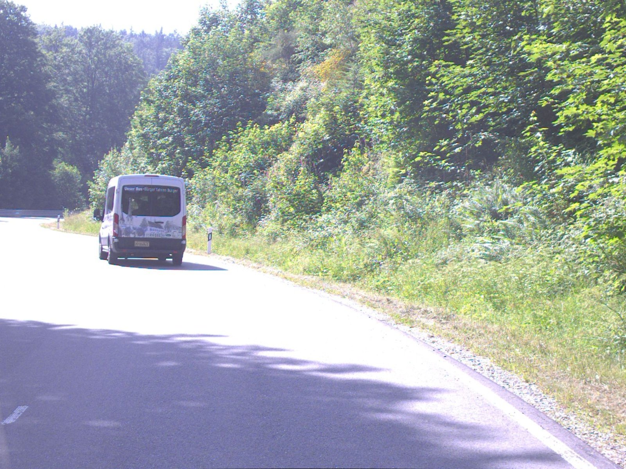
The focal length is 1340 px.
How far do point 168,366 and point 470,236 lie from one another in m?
18.3

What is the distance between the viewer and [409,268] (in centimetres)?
2939

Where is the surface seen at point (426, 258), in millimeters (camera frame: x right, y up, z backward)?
(2505, -521, -29609)

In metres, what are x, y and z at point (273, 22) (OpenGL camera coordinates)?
(-2.31, 12.37, -78.44)

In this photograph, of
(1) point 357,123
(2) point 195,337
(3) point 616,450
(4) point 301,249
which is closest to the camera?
(3) point 616,450

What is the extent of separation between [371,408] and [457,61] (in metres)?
28.5

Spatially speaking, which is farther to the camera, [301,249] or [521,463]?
[301,249]

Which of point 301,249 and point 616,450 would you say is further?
point 301,249

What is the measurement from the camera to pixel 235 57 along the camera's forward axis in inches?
2883

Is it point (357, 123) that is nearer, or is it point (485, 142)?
point (485, 142)

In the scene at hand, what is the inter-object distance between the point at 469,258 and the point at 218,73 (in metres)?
47.7

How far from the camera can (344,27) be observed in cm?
6255

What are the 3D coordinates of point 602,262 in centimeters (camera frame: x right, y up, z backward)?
(443, -43, -2055)

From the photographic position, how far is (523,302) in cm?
2114

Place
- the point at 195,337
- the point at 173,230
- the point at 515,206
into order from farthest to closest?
the point at 173,230
the point at 515,206
the point at 195,337

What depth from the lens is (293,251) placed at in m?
41.2

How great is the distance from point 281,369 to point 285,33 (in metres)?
67.3

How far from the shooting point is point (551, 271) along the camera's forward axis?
21061mm

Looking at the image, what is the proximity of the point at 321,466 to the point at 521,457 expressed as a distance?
1.31m

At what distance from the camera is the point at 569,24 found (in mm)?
29073

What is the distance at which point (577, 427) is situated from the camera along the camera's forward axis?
9.60 meters

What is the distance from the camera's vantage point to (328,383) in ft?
39.2

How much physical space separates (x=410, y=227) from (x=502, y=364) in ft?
56.6
